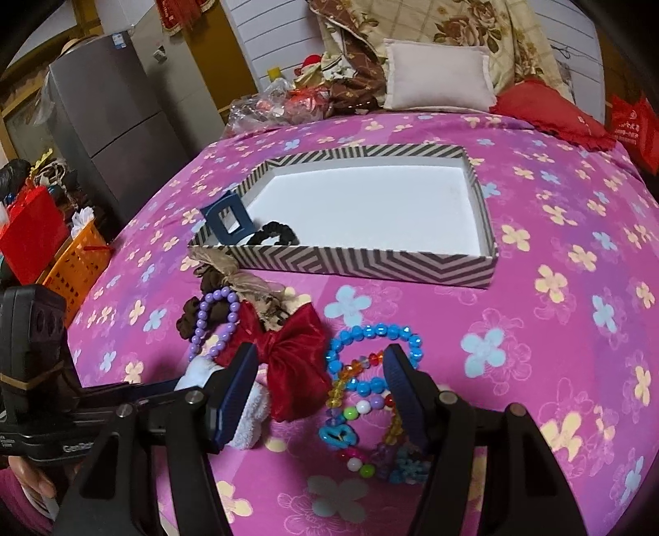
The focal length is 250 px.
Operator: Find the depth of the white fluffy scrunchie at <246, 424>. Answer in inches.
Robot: roughly 5.4 in
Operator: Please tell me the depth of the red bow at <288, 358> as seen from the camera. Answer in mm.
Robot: roughly 168 mm
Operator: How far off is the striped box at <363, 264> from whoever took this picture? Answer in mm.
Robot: roughly 204 mm
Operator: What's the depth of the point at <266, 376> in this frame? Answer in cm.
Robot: roughly 18.5 cm
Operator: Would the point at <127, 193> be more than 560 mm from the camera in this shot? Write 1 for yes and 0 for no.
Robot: 1
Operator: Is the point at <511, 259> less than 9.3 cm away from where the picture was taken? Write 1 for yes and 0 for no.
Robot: 0
